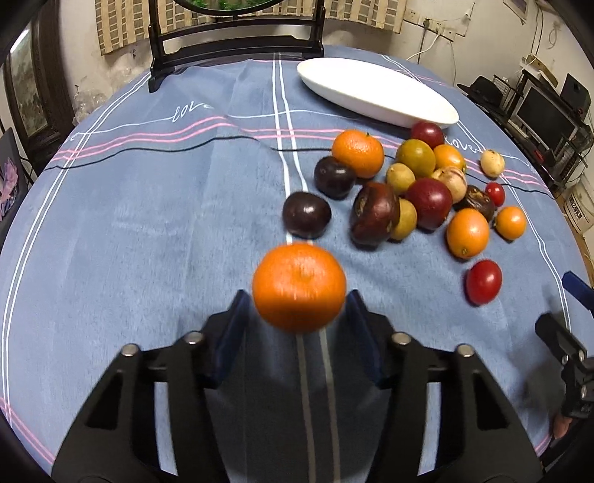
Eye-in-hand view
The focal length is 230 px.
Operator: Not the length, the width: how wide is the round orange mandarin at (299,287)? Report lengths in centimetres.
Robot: about 4.3 cm
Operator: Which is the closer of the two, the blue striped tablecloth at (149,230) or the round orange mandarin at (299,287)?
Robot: the round orange mandarin
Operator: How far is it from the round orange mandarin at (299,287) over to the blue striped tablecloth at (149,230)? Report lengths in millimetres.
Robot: about 120 mm
